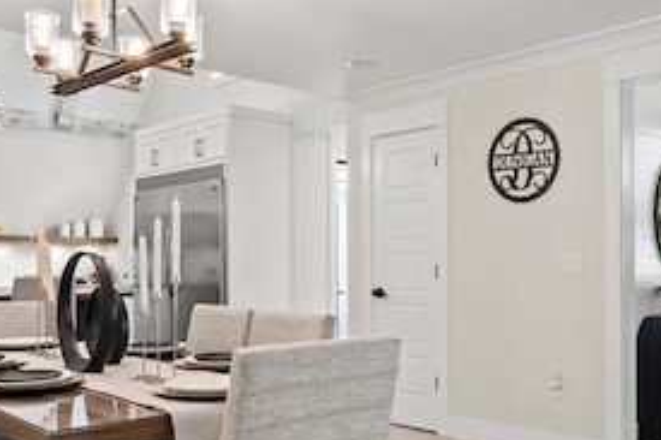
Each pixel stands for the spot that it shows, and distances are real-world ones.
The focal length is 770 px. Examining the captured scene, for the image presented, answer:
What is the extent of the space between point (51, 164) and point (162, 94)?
147cm

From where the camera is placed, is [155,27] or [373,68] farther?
[373,68]

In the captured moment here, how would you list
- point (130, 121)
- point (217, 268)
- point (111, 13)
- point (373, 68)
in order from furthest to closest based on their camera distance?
point (130, 121)
point (217, 268)
point (373, 68)
point (111, 13)

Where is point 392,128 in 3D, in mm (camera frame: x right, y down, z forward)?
(441, -623, 5344)

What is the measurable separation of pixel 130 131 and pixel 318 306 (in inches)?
151

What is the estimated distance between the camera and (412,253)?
524cm

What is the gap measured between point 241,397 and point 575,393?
10.2 feet

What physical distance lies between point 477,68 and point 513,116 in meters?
0.40

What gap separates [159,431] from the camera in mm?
1861

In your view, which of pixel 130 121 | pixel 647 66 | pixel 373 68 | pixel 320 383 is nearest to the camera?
pixel 320 383

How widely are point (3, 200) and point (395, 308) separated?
17.4ft

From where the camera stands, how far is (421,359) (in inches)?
200

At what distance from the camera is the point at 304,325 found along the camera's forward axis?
2867 millimetres

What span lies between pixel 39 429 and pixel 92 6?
5.33 feet

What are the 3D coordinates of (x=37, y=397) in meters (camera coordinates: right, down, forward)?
(-0.82, 0.50, 2.16)

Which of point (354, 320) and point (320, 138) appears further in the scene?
point (320, 138)

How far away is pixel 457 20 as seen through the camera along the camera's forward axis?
3.99 meters

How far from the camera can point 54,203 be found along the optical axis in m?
9.04

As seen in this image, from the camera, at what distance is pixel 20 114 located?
8.52 meters

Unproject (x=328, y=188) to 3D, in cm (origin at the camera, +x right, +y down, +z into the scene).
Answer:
(-1, -27, 683)

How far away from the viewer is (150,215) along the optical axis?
7407 mm

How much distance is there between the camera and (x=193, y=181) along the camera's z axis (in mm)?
6817

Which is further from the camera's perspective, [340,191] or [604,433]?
[340,191]
